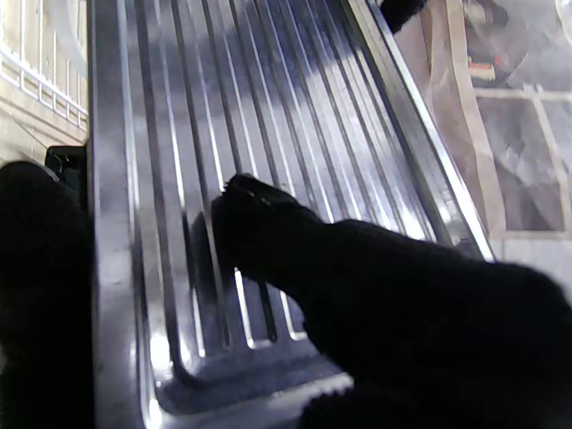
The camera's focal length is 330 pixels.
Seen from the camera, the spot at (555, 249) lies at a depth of 62.9 cm.
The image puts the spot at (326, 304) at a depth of 7.2 cm.
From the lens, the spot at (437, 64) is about 67.8 cm away.
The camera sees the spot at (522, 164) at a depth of 65.2 cm.
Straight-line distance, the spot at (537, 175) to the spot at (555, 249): 13.5 cm.
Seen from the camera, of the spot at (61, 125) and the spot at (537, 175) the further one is the spot at (537, 175).
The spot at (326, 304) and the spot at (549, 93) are 82.4 cm apart.
